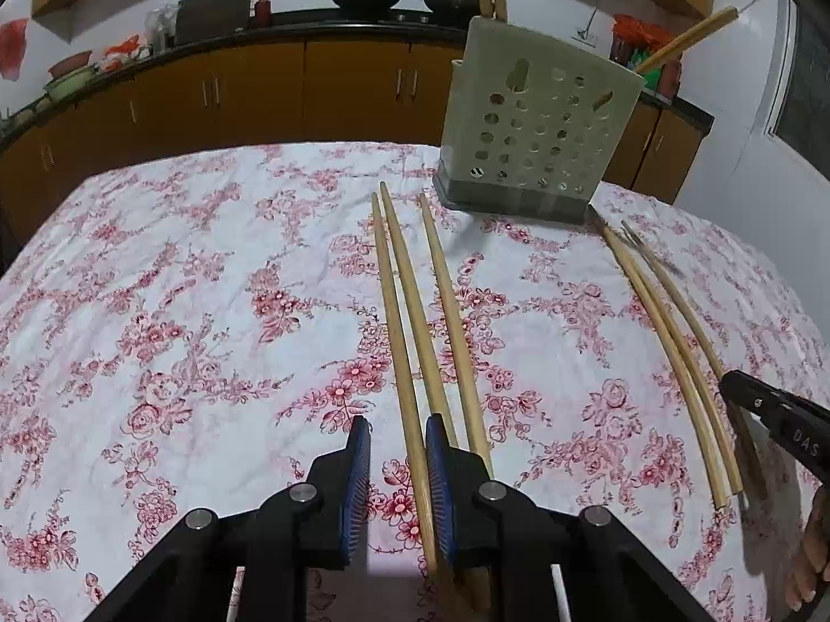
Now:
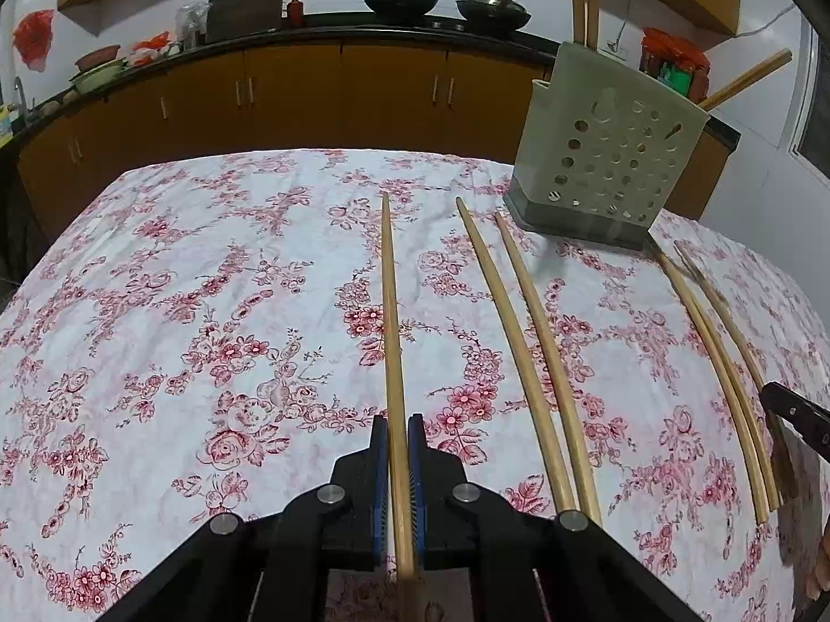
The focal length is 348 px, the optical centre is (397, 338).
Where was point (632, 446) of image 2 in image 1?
[546, 420]
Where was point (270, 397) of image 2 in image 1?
[182, 374]
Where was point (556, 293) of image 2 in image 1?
[471, 268]
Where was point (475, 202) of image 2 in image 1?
[401, 185]
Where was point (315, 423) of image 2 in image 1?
[216, 395]
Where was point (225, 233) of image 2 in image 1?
[163, 231]
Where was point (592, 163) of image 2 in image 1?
[513, 136]
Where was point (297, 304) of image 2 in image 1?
[214, 291]
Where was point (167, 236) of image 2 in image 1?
[115, 238]
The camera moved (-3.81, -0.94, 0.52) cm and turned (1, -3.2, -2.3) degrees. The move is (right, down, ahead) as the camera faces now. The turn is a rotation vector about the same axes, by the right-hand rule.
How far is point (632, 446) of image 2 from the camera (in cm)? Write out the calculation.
In image 1: (546, 420)
Lens distortion: too large to triangulate
Estimated depth ≈ 12.9 cm
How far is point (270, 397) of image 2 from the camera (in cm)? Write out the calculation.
In image 1: (182, 374)
Lens distortion: too large to triangulate
Estimated depth ≈ 13.4 cm
